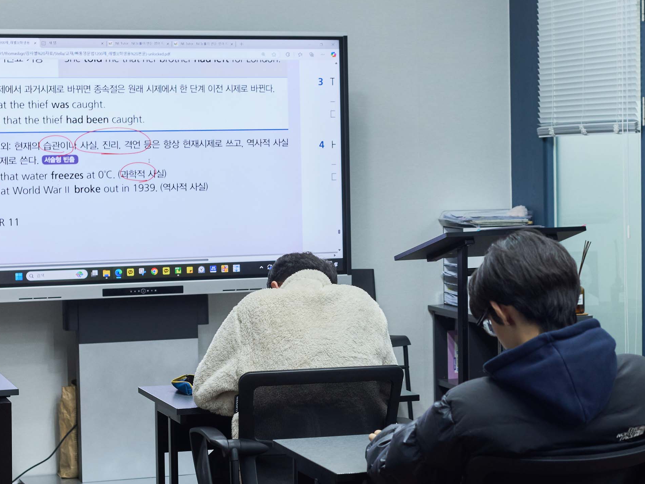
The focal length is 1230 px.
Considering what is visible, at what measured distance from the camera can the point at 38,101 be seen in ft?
16.6

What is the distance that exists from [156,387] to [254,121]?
1.75 meters

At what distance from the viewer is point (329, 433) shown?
3.21 m

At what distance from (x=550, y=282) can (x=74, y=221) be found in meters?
3.12

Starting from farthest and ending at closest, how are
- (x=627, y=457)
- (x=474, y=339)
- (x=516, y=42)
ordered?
(x=516, y=42) → (x=474, y=339) → (x=627, y=457)

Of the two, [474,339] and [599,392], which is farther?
[474,339]

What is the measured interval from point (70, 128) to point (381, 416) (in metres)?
2.38

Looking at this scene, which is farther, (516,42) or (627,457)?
(516,42)

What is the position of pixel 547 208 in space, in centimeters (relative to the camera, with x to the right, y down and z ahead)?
(106, -16, 574)

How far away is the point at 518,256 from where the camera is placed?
2.35 metres

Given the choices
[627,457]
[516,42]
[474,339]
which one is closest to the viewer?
[627,457]

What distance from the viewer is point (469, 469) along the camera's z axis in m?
2.17

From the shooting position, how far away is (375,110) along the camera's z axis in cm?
582

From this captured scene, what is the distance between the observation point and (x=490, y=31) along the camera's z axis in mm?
5985

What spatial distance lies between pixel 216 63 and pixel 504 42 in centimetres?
154

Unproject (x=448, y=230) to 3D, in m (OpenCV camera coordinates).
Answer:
(0.60, -0.06, 5.82)

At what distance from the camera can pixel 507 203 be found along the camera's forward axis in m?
6.04

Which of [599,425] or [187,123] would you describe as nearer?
[599,425]

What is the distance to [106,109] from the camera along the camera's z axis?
16.8ft

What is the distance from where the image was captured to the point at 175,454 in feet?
11.4

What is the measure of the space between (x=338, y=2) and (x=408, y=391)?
6.55 ft

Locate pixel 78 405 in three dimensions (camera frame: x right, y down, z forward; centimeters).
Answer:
(-102, 69, 526)

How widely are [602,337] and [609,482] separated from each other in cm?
27
